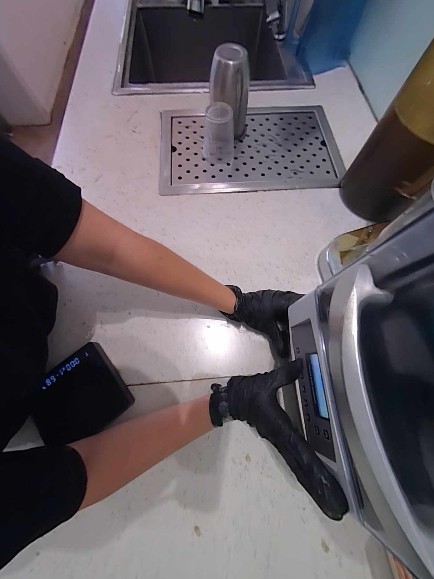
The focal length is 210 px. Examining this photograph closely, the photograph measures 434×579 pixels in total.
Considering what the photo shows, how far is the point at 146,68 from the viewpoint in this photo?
0.918 metres

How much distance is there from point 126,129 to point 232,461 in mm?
754

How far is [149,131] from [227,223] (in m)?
0.347

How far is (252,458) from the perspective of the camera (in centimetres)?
31.4

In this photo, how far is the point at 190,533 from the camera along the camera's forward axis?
0.281m

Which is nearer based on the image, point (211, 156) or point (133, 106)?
point (211, 156)

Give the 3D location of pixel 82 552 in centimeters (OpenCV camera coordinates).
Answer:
(-17.8, 34.8, 27.5)

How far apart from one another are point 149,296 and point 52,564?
1.227 feet

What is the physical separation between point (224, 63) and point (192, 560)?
805 mm

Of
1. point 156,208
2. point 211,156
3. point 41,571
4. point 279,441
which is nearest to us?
point 279,441

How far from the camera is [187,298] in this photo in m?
0.317

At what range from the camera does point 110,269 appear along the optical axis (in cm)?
25.0

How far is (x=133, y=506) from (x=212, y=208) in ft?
1.717

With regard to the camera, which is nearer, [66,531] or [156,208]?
[66,531]

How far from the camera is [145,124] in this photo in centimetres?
55.4

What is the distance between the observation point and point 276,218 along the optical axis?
455mm

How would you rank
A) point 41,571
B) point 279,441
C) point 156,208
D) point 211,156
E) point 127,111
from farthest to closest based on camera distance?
point 127,111 → point 211,156 → point 156,208 → point 41,571 → point 279,441

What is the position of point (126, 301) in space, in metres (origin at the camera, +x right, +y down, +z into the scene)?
(-0.168, 0.022, 0.388)

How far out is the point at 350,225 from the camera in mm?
447

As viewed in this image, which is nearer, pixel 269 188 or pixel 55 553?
pixel 55 553

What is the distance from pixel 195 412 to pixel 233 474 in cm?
11.3

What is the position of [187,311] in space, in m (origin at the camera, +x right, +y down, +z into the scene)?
(-0.055, 0.042, 0.390)

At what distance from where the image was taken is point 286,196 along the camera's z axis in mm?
476
